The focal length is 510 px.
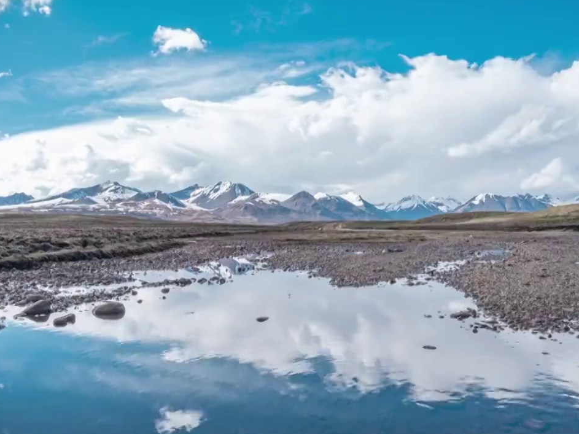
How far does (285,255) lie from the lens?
52.8 m

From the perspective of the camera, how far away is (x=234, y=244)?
71422 mm

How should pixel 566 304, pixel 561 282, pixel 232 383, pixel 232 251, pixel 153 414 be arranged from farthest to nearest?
pixel 232 251, pixel 561 282, pixel 566 304, pixel 232 383, pixel 153 414

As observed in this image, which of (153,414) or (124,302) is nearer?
(153,414)

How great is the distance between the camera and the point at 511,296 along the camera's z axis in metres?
23.5

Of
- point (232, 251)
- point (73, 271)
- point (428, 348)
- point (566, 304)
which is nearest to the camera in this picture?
point (428, 348)

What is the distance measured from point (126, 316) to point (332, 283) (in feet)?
45.9

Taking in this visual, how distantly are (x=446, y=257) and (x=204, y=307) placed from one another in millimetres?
30641

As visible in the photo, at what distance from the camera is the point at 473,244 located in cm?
6858

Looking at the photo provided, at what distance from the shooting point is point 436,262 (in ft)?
143

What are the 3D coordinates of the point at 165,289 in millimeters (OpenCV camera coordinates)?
(-6881, 4021, 27802)

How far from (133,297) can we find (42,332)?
24.2 ft

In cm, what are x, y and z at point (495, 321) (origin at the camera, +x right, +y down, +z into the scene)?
(752, 385, 1936)

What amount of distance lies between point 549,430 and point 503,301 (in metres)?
13.0

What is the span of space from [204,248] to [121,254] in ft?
52.0

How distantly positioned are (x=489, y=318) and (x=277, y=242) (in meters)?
58.2

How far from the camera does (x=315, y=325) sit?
19.5 metres

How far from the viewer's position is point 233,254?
55467 mm

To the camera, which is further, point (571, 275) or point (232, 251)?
point (232, 251)

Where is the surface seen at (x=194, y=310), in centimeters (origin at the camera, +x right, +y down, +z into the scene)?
(-425, 416, 2243)

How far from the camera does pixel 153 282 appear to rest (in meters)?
30.7

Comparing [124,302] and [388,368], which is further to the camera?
[124,302]

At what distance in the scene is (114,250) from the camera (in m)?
46.2
